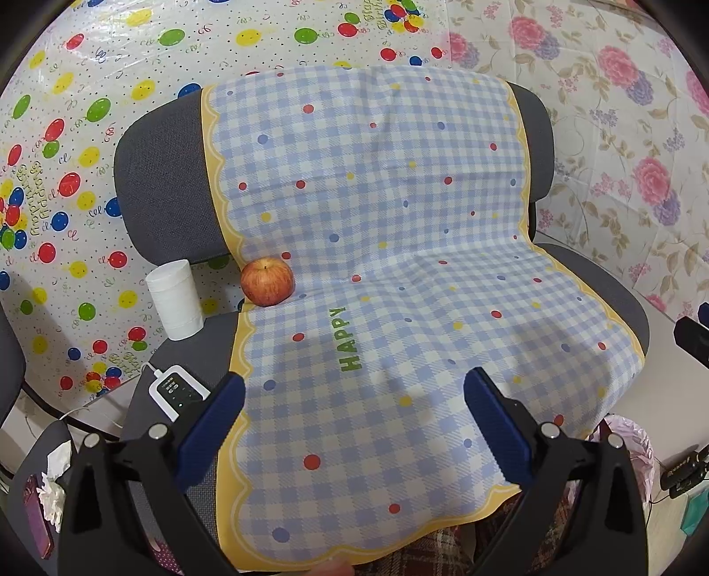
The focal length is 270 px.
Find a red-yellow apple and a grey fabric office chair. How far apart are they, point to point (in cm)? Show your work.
Red-yellow apple: at (267, 282), depth ≈ 38.2 cm
Grey fabric office chair: at (160, 146), depth ≈ 28.2 cm
Difference across the image ≈ 25.9 cm
Depth difference = 38.2 - 28.2 = 10.0 cm
Total distance = sqrt(difference across the image^2 + depth difference^2) = sqrt(25.9^2 + 10.0^2) = 27.8 cm
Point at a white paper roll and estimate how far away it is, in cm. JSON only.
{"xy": [175, 300], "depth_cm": 33.0}
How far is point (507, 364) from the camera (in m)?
0.261
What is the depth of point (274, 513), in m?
0.173
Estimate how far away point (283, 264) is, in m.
0.410
